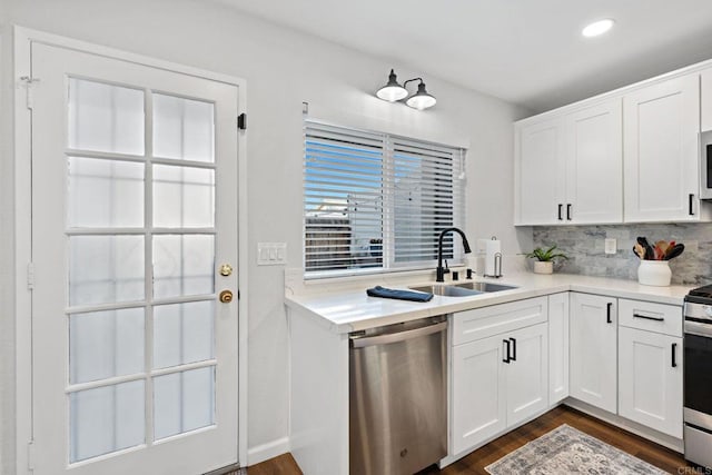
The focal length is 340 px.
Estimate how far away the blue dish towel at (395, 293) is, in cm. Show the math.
Opposite edges: (365, 290), (432, 298)
True size: about 39.2 cm
Size in the image = sqrt((432 - 365)^2 + (298 - 290)^2) = 67 px
Distance from the camera = focal length * true size / size in the image = 340 * 39.2 / 67 = 198.9 cm
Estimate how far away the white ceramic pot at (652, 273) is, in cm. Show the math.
Opposite edges: (637, 273), (671, 273)
True size: about 23.7 cm
Size in the image = 671 - 637 = 34 px
Distance from the camera = focal length * true size / size in the image = 340 * 23.7 / 34 = 237.0 cm
